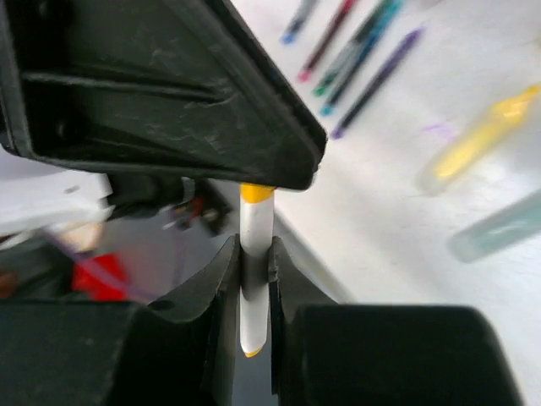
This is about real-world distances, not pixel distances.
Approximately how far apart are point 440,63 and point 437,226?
132 mm

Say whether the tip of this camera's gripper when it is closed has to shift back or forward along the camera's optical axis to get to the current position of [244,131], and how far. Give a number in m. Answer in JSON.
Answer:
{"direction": "back", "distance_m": 0.057}

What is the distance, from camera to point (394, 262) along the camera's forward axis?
12.57 inches

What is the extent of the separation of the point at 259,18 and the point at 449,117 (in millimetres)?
237

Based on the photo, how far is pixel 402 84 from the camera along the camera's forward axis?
0.280 meters

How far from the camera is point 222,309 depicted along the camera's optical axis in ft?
0.252

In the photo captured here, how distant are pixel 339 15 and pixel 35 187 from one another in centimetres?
38.3

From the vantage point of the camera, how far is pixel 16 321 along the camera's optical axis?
3.3cm

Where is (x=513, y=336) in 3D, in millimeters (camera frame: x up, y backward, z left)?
(-102, -261, -193)

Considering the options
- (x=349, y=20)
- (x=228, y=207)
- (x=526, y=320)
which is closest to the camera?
(x=526, y=320)

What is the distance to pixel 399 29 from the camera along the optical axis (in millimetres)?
273

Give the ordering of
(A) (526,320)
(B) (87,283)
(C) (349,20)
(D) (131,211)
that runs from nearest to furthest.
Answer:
1. (A) (526,320)
2. (C) (349,20)
3. (D) (131,211)
4. (B) (87,283)

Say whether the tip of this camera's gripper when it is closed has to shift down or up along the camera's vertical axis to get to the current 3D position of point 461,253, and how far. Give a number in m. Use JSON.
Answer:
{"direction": "down", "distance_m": 0.021}

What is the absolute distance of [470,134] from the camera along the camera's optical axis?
25.1 cm

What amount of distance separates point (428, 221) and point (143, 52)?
10.65 inches

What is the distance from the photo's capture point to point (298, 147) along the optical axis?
9.5cm

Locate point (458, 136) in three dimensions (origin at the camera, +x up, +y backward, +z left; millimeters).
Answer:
(56, -259, -148)

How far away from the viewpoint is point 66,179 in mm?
406

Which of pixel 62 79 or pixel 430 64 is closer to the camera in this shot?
pixel 62 79

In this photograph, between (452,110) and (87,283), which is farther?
(87,283)

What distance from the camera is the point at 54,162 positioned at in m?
0.094

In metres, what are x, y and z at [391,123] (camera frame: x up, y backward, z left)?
(0.075, -0.294, -0.108)

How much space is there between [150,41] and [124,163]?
0.035 m

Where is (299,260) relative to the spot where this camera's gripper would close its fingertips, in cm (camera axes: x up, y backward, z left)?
(-4.8, -25.8, -4.2)

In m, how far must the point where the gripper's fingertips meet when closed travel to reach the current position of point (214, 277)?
0.054

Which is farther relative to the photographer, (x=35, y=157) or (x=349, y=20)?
(x=349, y=20)

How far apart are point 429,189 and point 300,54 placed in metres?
0.189
